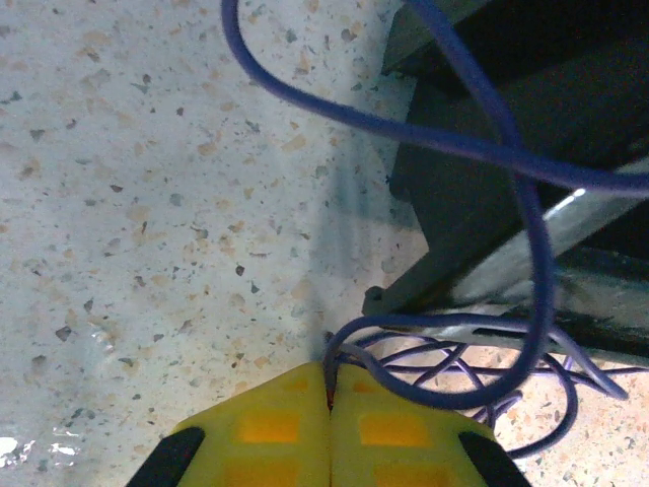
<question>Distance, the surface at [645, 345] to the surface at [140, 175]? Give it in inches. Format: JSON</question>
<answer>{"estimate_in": 4.4}</answer>
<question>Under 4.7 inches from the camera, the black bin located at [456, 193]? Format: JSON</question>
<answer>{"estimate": true}</answer>
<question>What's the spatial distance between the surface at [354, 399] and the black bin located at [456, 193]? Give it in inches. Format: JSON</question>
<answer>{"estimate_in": 1.7}</answer>
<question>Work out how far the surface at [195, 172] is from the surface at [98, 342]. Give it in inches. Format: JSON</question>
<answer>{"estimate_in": 1.6}</answer>
